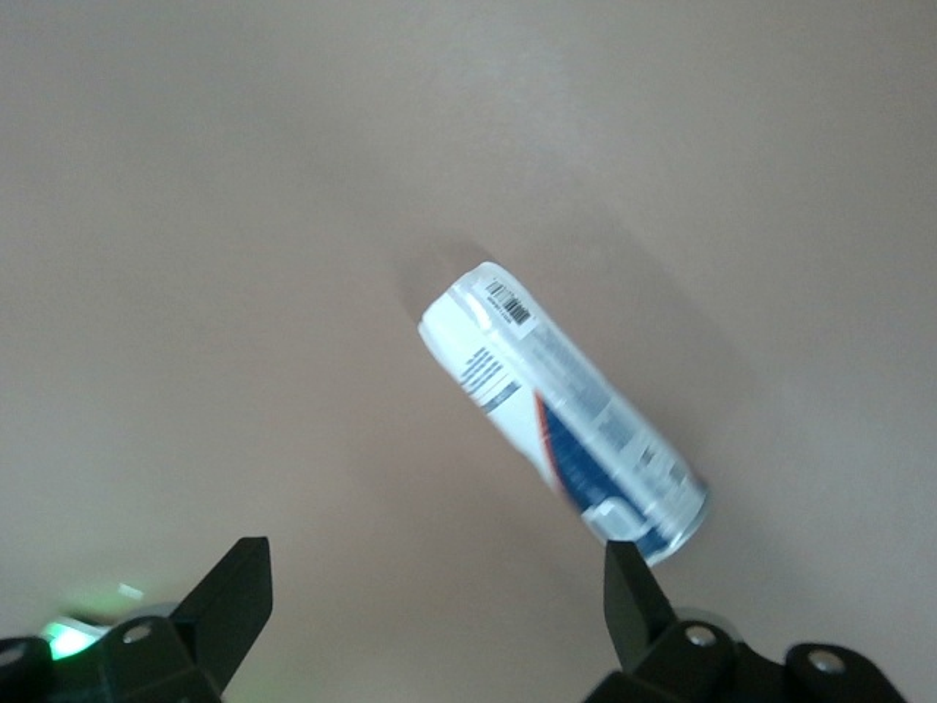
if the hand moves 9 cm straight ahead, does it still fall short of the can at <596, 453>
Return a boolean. True
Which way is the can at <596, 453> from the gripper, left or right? Right
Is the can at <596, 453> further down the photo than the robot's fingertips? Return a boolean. False
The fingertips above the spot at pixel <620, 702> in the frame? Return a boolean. True
